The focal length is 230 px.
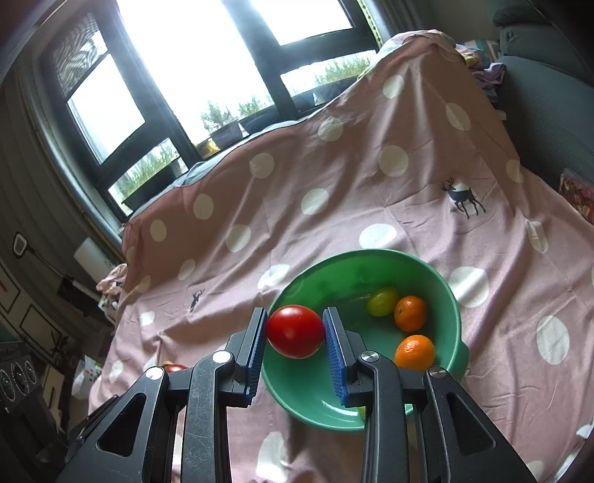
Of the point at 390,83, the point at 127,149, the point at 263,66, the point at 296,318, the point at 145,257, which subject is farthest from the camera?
the point at 127,149

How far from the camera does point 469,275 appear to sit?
0.250 m

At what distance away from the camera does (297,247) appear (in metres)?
0.450

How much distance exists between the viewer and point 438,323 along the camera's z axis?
0.205 m

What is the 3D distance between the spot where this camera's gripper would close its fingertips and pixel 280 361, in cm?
14.0

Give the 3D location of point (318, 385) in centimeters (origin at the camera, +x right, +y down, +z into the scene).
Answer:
(2.6, 15.3, 23.7)

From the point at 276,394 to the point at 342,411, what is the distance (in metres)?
0.084

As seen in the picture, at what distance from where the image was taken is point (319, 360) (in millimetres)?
262

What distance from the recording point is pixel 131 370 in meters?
0.376

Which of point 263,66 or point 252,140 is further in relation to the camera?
point 263,66

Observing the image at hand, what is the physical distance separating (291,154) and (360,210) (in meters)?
0.234

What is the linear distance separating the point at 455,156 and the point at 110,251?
61.02 inches

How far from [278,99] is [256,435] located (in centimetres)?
125.3

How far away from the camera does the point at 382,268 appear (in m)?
0.266

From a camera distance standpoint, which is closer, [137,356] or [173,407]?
[173,407]

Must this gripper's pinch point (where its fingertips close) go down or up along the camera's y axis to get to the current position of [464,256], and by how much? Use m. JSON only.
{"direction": "up", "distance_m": 0.034}

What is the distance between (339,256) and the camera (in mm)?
278

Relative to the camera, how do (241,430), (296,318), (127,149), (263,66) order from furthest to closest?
(127,149)
(263,66)
(241,430)
(296,318)

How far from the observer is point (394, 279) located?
0.262 m

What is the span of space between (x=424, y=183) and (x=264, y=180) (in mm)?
368

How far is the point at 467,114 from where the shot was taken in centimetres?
31.0

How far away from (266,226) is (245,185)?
13.7cm

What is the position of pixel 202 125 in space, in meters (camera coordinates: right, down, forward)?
(-0.520, -0.720, 1.053)

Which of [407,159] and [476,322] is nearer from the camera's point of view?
[476,322]

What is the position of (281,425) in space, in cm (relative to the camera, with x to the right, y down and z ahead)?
(-1.6, 18.0, 19.3)

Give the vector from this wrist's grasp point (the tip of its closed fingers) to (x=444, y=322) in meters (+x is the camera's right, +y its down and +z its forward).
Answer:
(0.148, 0.031, 0.059)

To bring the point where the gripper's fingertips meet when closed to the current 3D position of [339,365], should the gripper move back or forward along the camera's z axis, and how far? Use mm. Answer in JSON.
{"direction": "back", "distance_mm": 55}
